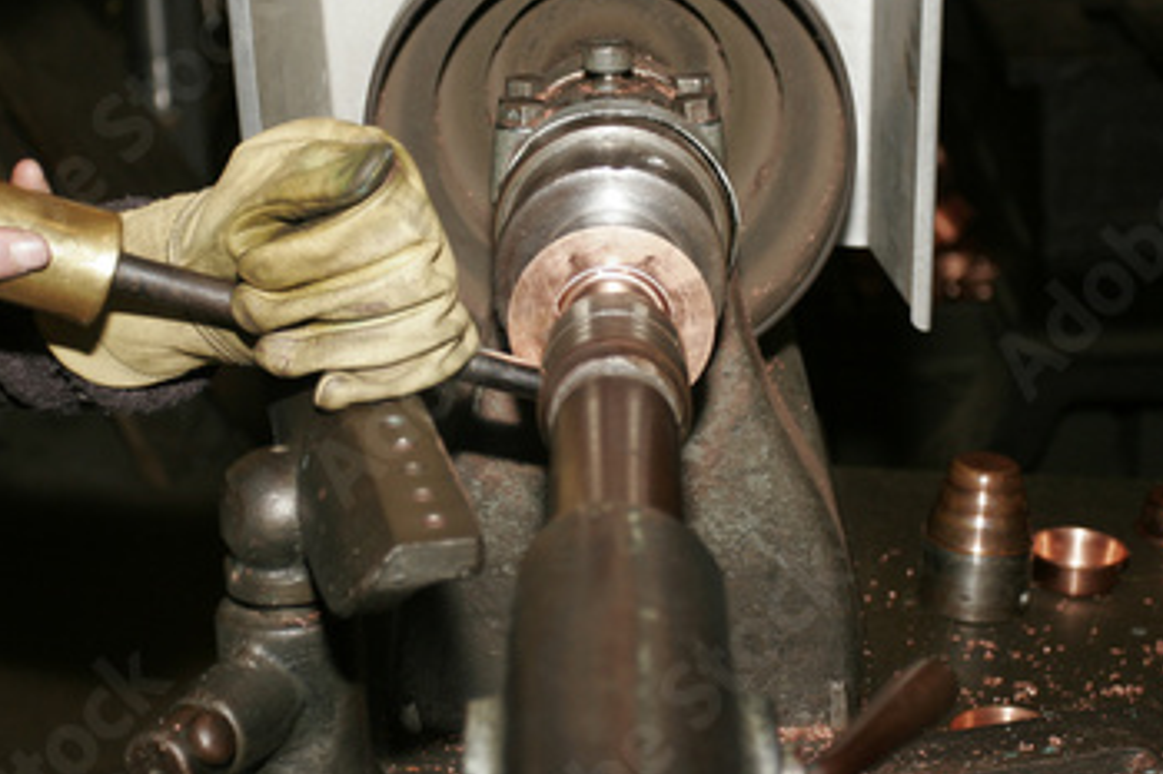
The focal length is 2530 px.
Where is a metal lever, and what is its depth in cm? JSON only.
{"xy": [144, 772], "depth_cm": 94.9}
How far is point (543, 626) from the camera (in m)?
0.756
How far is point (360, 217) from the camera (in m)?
1.033
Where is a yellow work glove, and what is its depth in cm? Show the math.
Position in the image: (297, 274)
Edges: (41, 323), (450, 254)
Span in the image = √((450 − 41)² + (323 − 254)²) = 415 px
Real span ≈ 17.1 cm
Distance = focal length × real span ÷ span in the image = 2530 × 17.1 ÷ 415 = 104.2 cm
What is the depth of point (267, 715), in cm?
97.2
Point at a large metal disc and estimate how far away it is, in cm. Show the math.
Position in the image: (669, 21)
Edges: (403, 8), (852, 127)
Span in the image = √((852 − 403)² + (127 − 8)²) = 465 px
Real span ≈ 22.6 cm
Distance = focal length × real span ÷ span in the image = 2530 × 22.6 ÷ 465 = 123.0 cm
